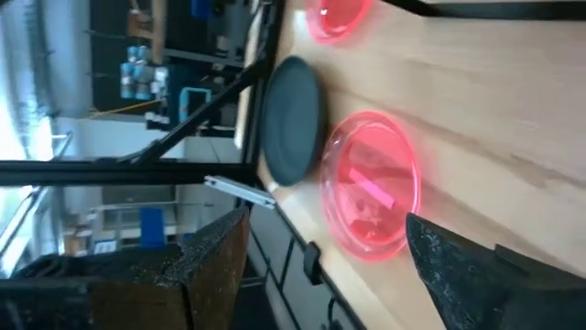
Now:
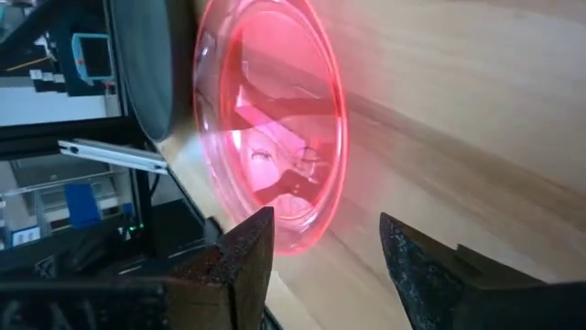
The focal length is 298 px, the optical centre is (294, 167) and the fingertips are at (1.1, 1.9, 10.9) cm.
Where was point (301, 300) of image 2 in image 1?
[377, 295]
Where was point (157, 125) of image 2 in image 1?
[284, 176]
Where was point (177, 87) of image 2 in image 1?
[312, 158]
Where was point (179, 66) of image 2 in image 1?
[316, 146]
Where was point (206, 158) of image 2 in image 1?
[323, 202]
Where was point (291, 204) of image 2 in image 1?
[377, 235]
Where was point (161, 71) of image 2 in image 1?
[293, 142]
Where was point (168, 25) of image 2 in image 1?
[317, 124]
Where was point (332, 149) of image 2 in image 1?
[410, 206]
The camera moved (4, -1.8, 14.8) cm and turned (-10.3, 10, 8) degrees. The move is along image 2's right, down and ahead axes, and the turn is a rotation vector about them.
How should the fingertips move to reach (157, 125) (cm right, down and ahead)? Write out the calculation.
Same point in image 1: (284, 176)
Lens distortion: small
Without the rotation = (284, 176) rotated by (10.3, -10, -8) degrees = (228, 127)
Shift in x = 228 - 157 = 71 px
Pixels from centre = 228 - 294 = -66 px
Depth = (focal length * move right - pixels from centre * move ahead) / shift = (298 * 4 - (-66) * 14.8) / 71 = (1192 - (-976.8)) / 71 = 2168.8 / 71 = 30.5 cm
Right of the camera: about -14.2 cm
Down from the camera: about -4.4 cm
Offset = (right, down, depth) - fingertips = (-14.2, -4.4, 30.5) - (1.1, 1.9, 10.9) = (-15.3, -6.3, 19.6) cm
Between the fingers? no
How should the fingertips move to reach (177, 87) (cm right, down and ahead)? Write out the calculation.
Same point in image 1: (312, 158)
Lens distortion: small
Without the rotation = (312, 158) rotated by (10.3, -10, -8) degrees = (254, 105)
Shift in x = 254 - 177 = 77 px
Pixels from centre = 254 - 294 = -40 px
Depth = (focal length * move right - pixels from centre * move ahead) / shift = (298 * 4 - (-40) * 14.8) / 77 = (1192 - (-592)) / 77 = 1784 / 77 = 23.2 cm
Right of the camera = (x - centre x) * depth / focal length = (177 - 294) * 23.2 / 298 = -9.1 cm
Down from the camera = (y - centre y) * depth / focal length = (87 - 167) * 23.2 / 298 = -6.2 cm
Offset = (right, down, depth) - fingertips = (-9.1, -6.2, 23.2) - (1.1, 1.9, 10.9) = (-10.2, -8.1, 12.3) cm
Between the fingers? no
